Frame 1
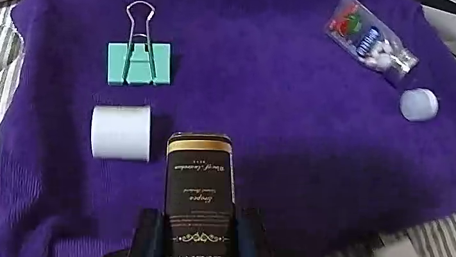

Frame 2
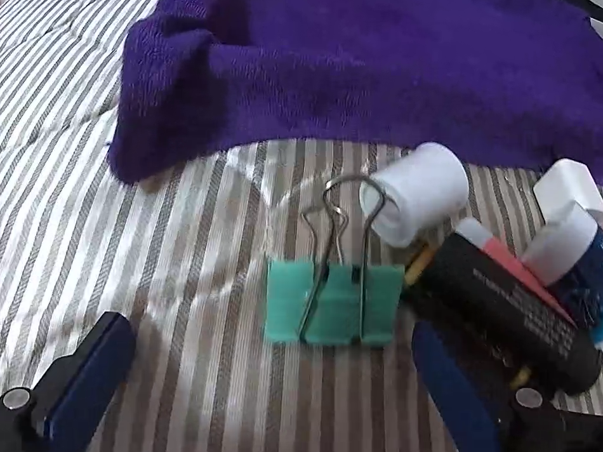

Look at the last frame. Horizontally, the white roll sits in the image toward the right.
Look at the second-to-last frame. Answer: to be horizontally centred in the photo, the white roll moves right.
